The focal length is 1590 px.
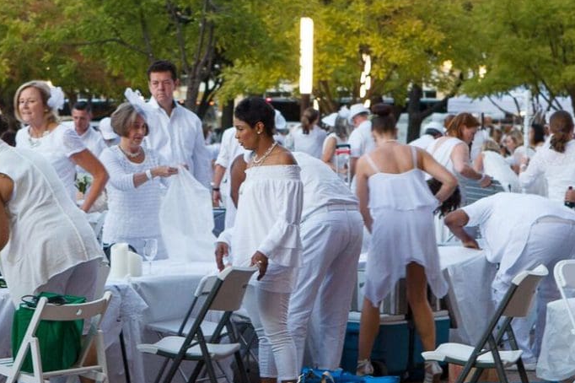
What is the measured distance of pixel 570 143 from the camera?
1556 cm

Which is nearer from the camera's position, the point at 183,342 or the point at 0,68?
the point at 183,342

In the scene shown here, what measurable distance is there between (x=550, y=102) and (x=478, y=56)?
206cm

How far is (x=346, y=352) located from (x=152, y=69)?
279 cm

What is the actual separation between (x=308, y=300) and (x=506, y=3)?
30455 mm

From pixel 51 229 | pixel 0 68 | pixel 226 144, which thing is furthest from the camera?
pixel 0 68

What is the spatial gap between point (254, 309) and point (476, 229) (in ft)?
15.4

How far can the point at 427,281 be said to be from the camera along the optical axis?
34.1 feet

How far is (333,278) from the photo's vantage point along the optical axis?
9.28 metres

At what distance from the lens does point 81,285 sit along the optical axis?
332 inches

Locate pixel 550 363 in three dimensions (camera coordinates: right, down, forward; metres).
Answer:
(1.79, 1.17, 10.98)

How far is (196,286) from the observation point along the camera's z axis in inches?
384

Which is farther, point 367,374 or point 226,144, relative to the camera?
point 226,144

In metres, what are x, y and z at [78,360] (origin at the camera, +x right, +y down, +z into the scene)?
(-1.05, 0.85, 7.94)

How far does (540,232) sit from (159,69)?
307 centimetres

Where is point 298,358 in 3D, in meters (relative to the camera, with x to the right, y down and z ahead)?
(0.06, 0.92, 8.84)

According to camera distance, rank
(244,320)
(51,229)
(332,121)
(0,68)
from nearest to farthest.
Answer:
1. (51,229)
2. (244,320)
3. (332,121)
4. (0,68)

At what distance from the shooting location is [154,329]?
372 inches

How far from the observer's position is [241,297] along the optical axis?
27.8ft

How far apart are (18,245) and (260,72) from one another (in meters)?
28.7

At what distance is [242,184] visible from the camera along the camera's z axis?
9126mm

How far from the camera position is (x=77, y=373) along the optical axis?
7.81 m
